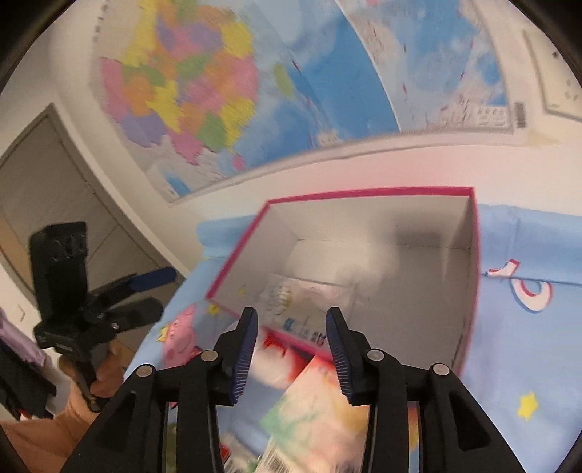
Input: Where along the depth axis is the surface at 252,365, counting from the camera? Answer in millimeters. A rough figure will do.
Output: 177
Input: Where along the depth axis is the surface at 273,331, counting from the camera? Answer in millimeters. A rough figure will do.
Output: 182
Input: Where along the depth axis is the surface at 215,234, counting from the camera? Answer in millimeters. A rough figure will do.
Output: 564
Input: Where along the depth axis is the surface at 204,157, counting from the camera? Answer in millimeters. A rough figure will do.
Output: 397
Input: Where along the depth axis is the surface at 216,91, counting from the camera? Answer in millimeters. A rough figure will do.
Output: 252
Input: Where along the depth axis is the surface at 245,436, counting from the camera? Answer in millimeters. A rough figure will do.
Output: 200
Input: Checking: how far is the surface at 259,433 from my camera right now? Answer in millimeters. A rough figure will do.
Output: 198
